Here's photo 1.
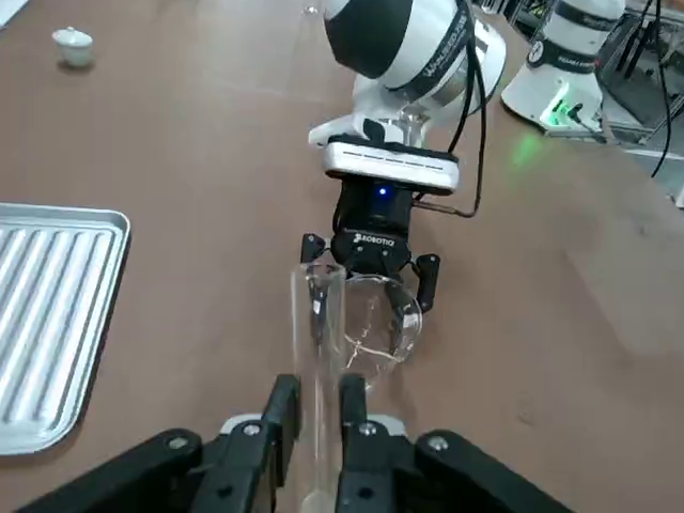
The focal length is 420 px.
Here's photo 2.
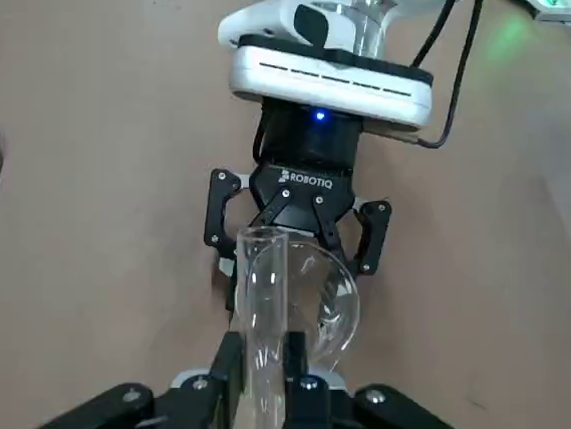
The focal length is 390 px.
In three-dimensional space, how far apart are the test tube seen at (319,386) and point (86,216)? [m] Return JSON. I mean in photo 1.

{"result_m": 0.422}

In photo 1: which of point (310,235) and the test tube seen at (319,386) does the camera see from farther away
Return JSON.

{"result": "point (310,235)"}

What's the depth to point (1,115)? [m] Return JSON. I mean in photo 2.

{"result_m": 0.358}

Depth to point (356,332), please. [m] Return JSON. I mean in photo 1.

{"result_m": 0.437}

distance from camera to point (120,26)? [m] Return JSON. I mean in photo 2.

{"result_m": 0.443}

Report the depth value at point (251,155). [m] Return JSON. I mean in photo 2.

{"result_m": 0.396}

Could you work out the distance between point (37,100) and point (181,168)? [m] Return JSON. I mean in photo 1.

{"result_m": 0.236}

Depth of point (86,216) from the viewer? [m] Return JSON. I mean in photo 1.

{"result_m": 0.452}

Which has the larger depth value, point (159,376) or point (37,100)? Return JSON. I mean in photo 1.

{"result": "point (37,100)"}

